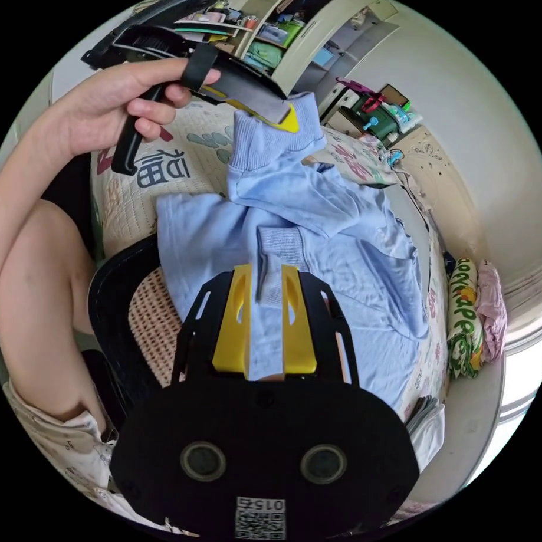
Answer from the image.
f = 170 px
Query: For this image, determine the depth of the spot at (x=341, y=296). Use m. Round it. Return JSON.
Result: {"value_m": 0.40}
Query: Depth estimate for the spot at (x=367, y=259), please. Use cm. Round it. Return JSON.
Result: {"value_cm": 48}
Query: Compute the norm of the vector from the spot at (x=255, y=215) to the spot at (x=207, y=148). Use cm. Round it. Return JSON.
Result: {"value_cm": 31}
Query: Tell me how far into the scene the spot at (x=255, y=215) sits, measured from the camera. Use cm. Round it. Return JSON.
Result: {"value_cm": 36}
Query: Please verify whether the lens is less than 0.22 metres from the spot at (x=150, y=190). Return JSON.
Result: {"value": false}
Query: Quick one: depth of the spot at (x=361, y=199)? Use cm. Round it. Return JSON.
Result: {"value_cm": 58}
